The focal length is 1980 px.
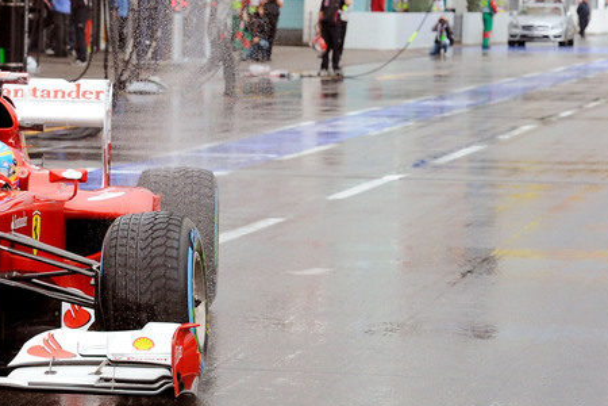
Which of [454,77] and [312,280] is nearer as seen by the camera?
[312,280]

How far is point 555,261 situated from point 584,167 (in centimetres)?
751

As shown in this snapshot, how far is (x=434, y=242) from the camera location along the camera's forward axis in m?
13.4

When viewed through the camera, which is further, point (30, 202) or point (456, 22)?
point (456, 22)

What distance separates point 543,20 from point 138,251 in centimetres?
5914

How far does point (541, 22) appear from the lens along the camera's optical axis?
65895 millimetres

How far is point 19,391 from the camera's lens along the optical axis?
787 cm

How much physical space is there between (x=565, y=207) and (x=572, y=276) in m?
4.14

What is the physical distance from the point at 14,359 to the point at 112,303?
1.65 ft

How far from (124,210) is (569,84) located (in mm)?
30645

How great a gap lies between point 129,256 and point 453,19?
5647cm

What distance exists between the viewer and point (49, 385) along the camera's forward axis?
721cm

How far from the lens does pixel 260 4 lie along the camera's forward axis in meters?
42.4

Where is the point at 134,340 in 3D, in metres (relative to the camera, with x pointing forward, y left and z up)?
(7.41, 0.63, -0.51)

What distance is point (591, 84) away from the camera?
3899 cm

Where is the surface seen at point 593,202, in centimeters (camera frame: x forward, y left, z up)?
(1648, -237, 1)

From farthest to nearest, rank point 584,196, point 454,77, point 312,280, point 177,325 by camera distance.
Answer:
1. point 454,77
2. point 584,196
3. point 312,280
4. point 177,325

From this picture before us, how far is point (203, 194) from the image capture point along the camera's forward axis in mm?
9920

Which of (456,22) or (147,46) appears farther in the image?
(456,22)

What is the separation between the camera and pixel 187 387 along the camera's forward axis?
7.59 metres

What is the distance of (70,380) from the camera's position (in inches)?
286

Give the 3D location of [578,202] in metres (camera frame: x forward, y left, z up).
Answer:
(16.45, -2.25, 0.01)

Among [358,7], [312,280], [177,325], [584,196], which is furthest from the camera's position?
[358,7]
